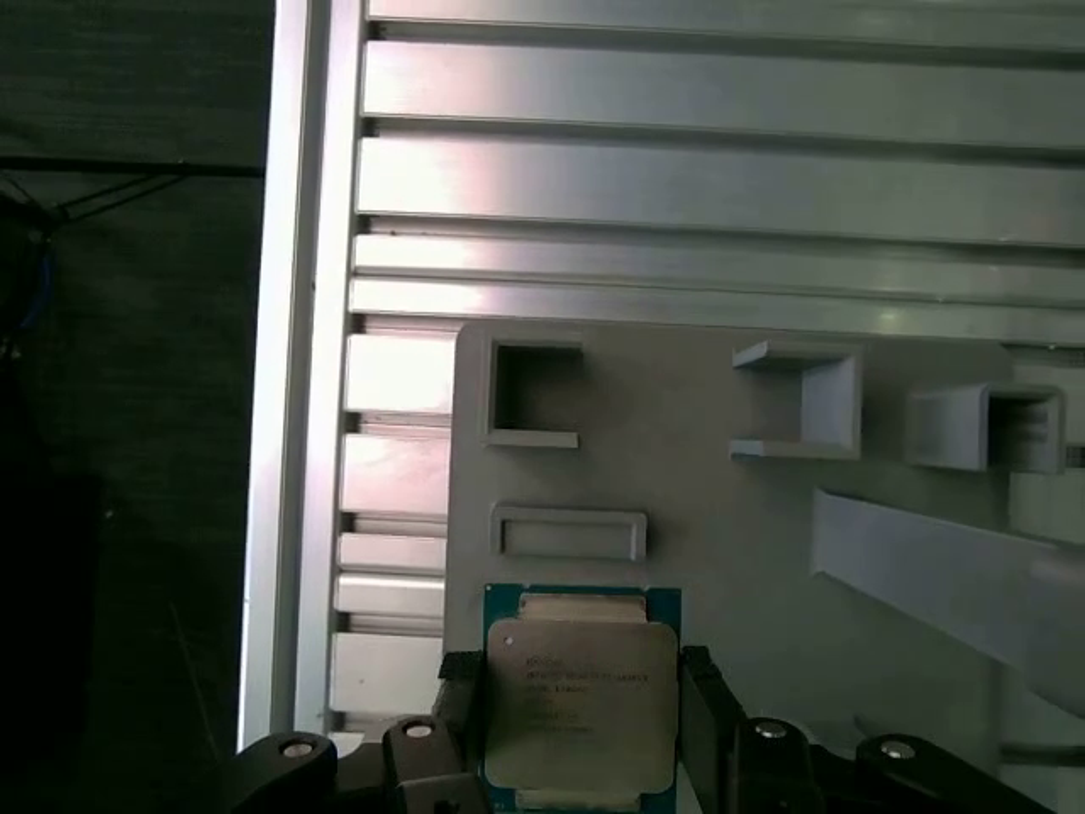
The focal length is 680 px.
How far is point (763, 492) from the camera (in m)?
0.26
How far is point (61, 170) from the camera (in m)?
0.93
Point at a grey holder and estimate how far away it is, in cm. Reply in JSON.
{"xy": [977, 428], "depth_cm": 22.1}
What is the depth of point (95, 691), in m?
1.11
